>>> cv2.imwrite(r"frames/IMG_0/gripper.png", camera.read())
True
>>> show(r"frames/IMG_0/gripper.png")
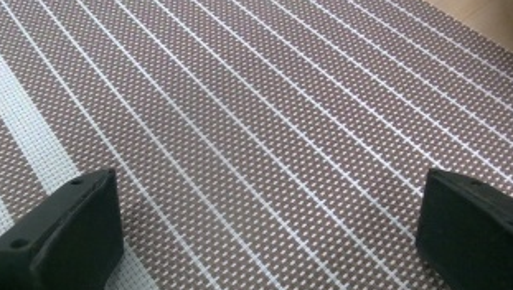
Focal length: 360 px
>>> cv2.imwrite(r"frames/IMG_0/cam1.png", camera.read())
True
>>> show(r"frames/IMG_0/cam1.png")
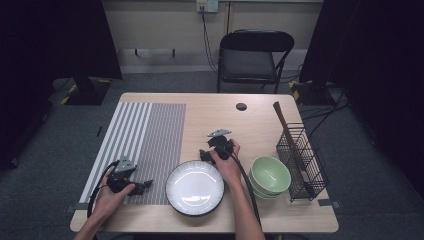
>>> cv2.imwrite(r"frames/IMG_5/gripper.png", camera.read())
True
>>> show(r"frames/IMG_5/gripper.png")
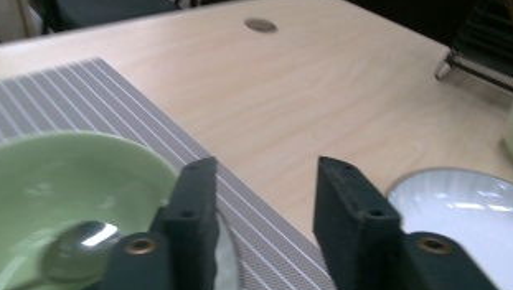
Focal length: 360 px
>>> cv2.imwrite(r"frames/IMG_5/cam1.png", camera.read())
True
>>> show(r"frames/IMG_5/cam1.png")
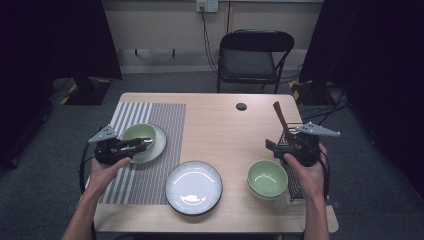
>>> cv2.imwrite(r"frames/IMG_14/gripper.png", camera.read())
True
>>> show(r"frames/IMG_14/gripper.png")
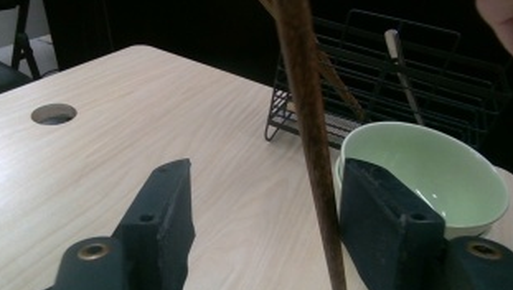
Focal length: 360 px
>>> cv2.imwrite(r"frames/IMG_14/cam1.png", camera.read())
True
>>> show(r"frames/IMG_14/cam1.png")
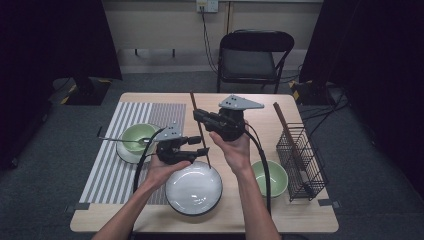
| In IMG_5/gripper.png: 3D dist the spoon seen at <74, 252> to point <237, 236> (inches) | 4.1 |
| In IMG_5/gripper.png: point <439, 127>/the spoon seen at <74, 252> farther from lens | point <439, 127> |
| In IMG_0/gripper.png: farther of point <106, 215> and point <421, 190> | point <421, 190> |
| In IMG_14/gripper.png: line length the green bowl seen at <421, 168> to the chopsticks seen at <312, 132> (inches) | 11.4 |
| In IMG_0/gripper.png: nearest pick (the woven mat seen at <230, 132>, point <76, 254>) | point <76, 254> |
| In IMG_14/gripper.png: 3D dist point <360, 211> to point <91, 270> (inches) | 2.5 |
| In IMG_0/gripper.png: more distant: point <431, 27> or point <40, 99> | point <431, 27> |
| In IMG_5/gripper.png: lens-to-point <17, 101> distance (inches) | 12.0 |
